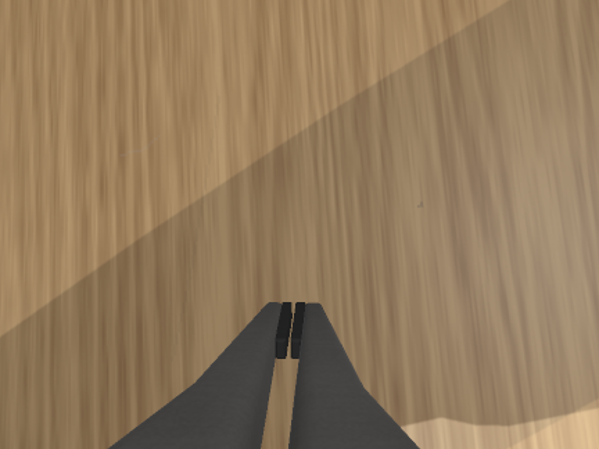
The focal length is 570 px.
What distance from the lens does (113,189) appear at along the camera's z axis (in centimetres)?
16.3

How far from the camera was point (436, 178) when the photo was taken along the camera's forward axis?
14.6 centimetres

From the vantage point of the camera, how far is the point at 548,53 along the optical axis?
0.473 feet

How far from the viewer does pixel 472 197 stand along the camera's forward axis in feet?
0.472

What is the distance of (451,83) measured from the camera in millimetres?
148

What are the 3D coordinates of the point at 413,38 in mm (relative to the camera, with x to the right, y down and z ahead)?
(31, -51, 151)

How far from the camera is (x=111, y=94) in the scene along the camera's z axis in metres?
0.167

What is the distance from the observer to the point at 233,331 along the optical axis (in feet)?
0.499

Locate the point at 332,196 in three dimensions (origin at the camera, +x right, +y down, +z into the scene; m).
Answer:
(0.009, -0.008, 0.151)

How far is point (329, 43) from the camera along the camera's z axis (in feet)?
0.511

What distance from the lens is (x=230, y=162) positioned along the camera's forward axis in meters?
0.157

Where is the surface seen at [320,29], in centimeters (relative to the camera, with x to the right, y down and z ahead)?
(0.6, -5.5, 15.7)
